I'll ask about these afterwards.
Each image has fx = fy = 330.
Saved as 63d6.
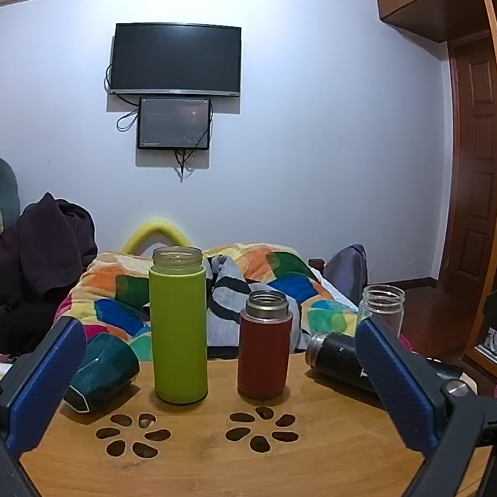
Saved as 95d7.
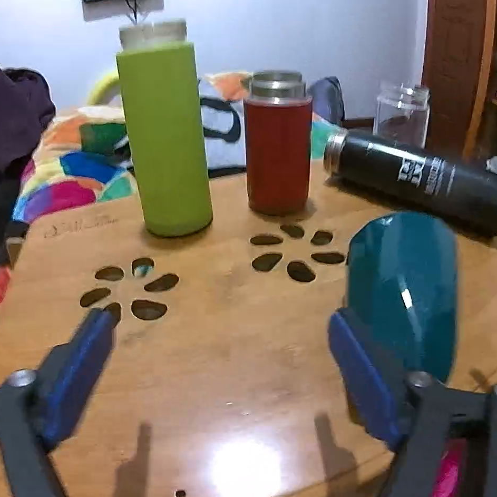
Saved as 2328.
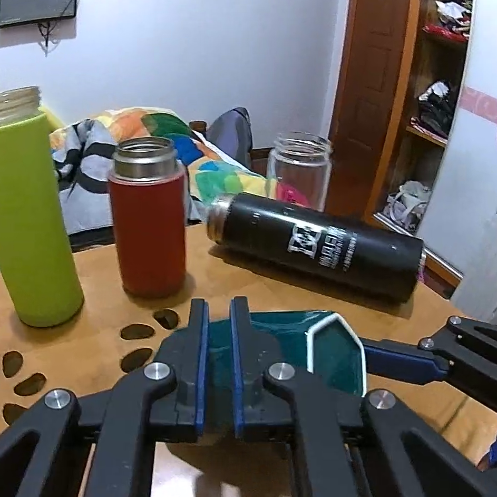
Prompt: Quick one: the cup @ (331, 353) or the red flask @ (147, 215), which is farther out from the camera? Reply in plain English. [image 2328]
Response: It's the red flask.

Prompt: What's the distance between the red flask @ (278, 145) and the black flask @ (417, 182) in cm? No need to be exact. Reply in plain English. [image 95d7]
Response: My estimate is 14 centimetres.

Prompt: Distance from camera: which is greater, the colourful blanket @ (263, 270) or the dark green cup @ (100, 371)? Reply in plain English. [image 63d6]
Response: The colourful blanket, I'd say.

